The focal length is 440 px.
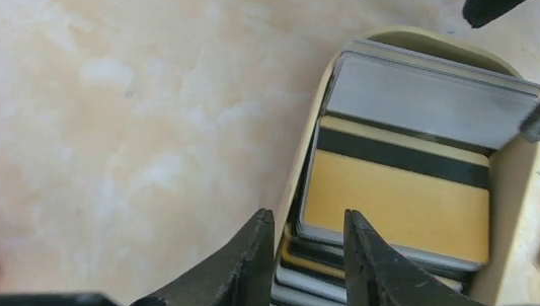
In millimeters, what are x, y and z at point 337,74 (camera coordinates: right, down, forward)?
(29, -33, 182)

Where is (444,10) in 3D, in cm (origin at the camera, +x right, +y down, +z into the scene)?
(9.5, -7.7, 23.1)

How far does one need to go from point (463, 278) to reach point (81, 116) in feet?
0.656

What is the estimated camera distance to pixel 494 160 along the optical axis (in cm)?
20.2

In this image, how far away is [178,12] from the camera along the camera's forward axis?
0.231 m

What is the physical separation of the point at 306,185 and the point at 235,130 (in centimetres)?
5.4

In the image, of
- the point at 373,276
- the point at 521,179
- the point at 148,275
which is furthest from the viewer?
the point at 148,275

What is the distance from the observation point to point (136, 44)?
0.229 meters

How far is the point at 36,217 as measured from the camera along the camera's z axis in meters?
0.222

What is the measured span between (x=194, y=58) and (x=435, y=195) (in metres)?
0.137

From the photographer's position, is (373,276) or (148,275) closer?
(373,276)

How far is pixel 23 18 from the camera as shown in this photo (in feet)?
0.757

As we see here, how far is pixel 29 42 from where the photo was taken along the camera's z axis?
0.753 feet

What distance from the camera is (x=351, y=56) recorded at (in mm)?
173

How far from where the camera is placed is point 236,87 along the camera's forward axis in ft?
0.746

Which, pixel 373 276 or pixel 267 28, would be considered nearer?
pixel 373 276

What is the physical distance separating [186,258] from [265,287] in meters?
0.109

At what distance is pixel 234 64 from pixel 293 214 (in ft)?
0.280

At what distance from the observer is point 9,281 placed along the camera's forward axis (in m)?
0.220

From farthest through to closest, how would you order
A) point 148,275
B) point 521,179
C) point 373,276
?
point 148,275 → point 521,179 → point 373,276

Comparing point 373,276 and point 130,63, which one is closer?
point 373,276

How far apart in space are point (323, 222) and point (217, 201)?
0.202 feet

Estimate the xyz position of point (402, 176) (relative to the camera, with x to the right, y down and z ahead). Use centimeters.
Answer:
(6.1, 1.1, 19.7)
